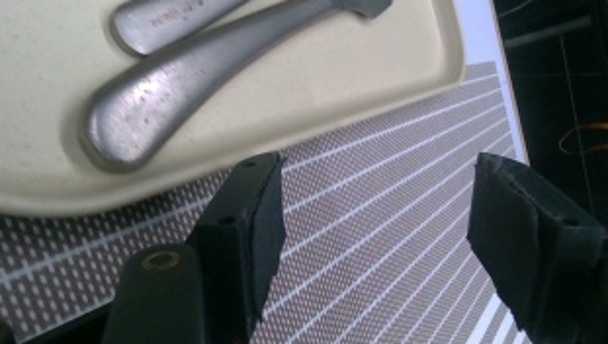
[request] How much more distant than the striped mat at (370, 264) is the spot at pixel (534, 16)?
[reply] 126.1 centimeters
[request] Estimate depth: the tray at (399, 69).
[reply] 20.6 centimeters
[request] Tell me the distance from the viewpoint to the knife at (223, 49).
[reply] 12.3 centimeters
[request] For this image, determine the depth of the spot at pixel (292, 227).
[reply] 14.4 centimeters
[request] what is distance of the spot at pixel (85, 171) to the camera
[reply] 9.5 centimeters
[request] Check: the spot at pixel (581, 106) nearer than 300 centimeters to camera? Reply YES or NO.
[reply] YES
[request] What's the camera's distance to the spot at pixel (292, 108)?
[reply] 14.3 centimeters
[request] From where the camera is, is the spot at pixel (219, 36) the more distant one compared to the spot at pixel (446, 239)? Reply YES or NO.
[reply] NO
